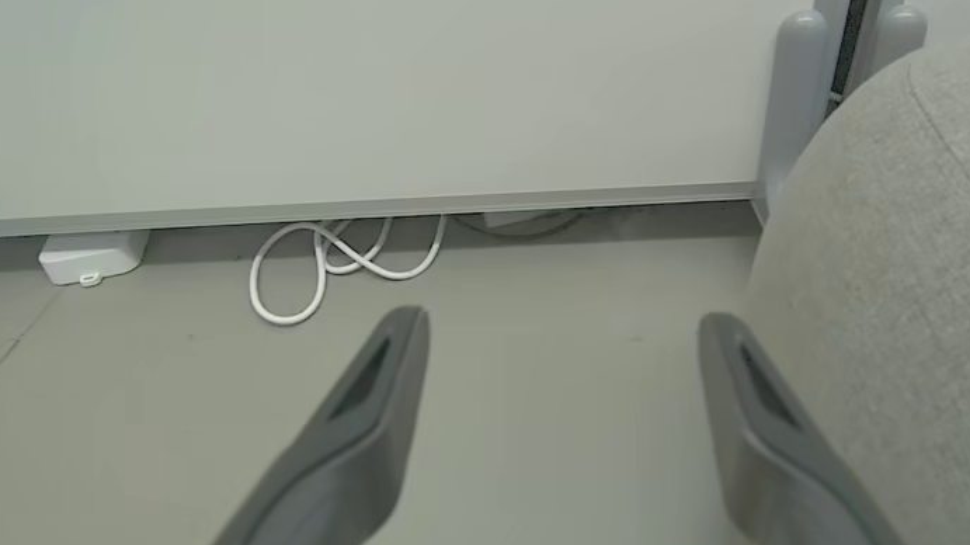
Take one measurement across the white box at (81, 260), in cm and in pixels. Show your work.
True size ≈ 10.1 cm
Edge pixels: (40, 263), (142, 256)
Size in pixels = √((142 − 40)² + (263 − 256)²) = 102 px
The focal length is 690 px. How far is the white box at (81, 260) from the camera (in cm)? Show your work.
Depth = focal length × true size / size in pixels = 690 × 10.1 / 102 = 68.3 cm
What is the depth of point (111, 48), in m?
0.564
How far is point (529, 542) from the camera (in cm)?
48.5
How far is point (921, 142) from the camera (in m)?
0.239
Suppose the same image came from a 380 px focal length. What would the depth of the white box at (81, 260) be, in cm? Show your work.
Depth = focal length × true size / size in pixels = 380 × 10.1 / 102 = 37.6 cm
